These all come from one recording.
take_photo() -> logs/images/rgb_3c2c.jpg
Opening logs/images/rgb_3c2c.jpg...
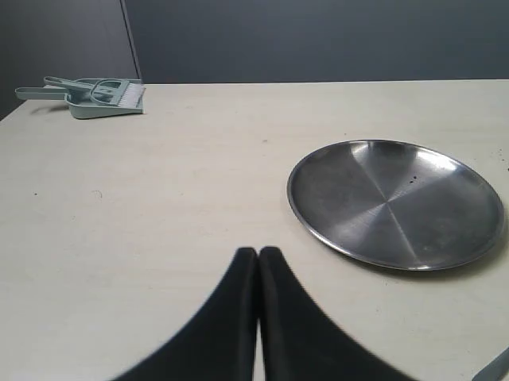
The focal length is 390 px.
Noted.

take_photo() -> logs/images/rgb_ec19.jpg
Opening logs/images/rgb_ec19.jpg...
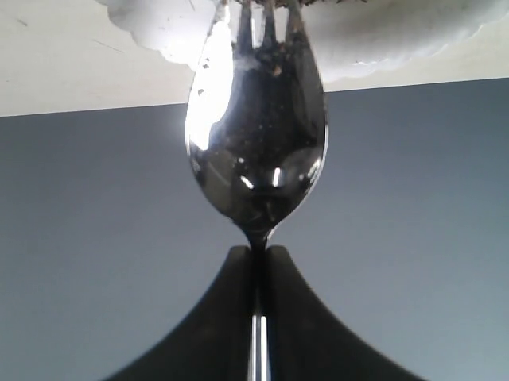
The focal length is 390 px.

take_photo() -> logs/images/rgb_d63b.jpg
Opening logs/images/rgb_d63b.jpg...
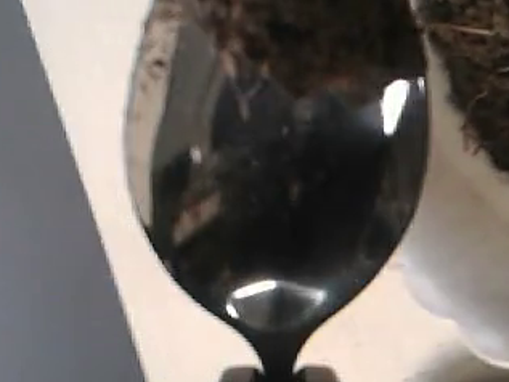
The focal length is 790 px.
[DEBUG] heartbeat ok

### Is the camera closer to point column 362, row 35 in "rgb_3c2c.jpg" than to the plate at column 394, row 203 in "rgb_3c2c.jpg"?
no

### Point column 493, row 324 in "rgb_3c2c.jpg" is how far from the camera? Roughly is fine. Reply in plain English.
Estimated at 28 centimetres.

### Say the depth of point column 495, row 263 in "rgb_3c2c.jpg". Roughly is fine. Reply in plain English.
Maybe 32 centimetres.

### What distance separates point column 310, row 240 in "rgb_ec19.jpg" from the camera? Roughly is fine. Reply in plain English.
65 centimetres or so.

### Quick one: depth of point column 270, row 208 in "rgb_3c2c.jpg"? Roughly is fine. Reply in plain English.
Close to 40 centimetres.

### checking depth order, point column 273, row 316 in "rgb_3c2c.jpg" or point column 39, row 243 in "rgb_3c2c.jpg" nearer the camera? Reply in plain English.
I'd say point column 273, row 316 in "rgb_3c2c.jpg".

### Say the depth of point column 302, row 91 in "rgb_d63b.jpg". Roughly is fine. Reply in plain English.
Looks like 10 centimetres.

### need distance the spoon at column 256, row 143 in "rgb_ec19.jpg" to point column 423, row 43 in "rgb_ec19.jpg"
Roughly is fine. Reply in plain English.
It comes to 9 centimetres.

